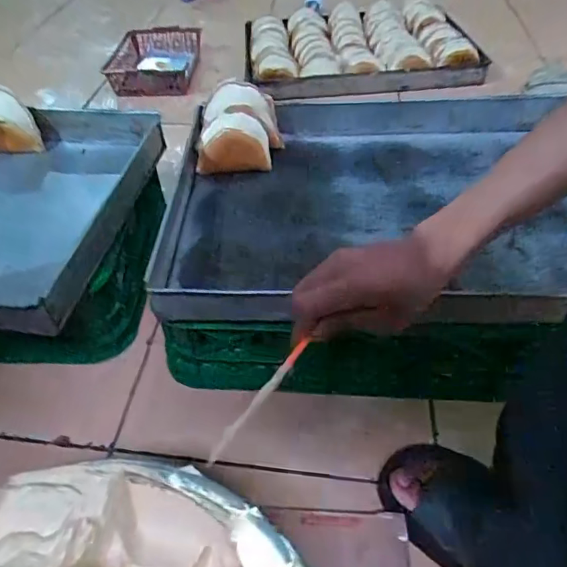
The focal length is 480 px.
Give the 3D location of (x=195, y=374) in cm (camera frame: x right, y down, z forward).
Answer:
(-12.2, 12.6, 66.9)

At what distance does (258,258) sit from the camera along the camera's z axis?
0.628 meters

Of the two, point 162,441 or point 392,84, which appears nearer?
point 162,441

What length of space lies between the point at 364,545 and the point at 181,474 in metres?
0.236

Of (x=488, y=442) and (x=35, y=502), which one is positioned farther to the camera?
(x=488, y=442)

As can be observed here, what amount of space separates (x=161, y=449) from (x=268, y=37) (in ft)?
3.652

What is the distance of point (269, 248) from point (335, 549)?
35.4 cm

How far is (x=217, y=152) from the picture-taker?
730 millimetres

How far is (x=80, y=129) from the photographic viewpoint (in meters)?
0.803

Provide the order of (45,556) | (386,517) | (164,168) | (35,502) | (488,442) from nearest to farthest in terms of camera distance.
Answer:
(45,556) < (35,502) < (386,517) < (488,442) < (164,168)

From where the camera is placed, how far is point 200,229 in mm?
668

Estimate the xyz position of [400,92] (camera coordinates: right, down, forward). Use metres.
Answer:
(0.296, -0.484, 1.211)

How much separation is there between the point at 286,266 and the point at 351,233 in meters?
0.107

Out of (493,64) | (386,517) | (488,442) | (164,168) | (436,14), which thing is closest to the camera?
(386,517)

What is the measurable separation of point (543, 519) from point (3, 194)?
0.818 meters

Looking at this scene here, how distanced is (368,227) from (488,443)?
1.032ft

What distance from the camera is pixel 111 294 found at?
671 millimetres

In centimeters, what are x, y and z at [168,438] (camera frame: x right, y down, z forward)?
(-15.0, 20.2, 63.2)

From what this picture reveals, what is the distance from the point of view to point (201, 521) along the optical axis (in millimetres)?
441

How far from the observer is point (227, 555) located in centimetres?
43.9

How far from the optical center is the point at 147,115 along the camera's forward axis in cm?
78.3

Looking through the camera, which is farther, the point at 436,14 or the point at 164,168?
the point at 436,14

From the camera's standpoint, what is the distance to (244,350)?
628mm
